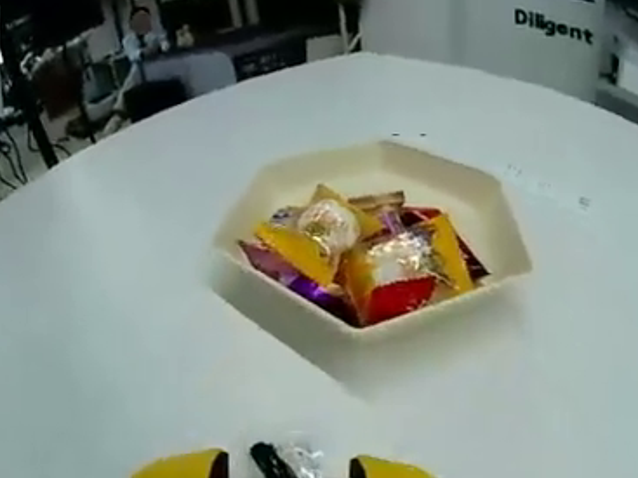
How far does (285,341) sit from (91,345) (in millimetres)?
132

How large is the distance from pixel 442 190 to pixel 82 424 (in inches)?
12.36

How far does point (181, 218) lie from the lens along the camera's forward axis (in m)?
0.32

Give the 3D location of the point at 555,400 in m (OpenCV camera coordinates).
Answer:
(0.129, 0.079, 0.152)

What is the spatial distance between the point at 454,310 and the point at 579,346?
88 millimetres

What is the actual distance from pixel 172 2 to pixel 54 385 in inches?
114.85

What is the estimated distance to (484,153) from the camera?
15.31 inches

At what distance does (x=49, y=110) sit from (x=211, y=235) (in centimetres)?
463.9

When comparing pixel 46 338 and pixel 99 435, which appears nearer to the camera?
pixel 99 435

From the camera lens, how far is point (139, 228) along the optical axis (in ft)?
1.02

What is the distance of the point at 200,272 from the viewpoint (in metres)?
0.25

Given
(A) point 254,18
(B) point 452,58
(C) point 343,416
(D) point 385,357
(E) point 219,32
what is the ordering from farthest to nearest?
(A) point 254,18, (E) point 219,32, (B) point 452,58, (D) point 385,357, (C) point 343,416

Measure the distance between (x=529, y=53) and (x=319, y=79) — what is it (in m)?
2.02

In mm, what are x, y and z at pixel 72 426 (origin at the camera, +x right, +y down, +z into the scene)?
(-138, 102, 152)

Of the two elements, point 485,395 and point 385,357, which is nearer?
point 485,395

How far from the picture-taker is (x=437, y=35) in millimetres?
2033

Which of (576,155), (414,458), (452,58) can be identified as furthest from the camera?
(452,58)

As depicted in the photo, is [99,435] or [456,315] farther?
[456,315]

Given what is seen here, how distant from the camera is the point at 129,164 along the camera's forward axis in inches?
17.87

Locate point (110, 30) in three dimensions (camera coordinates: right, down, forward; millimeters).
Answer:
(-2751, -3056, 3920)

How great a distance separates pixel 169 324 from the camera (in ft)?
0.70

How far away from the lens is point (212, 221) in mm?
307

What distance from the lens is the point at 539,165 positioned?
1.208 feet
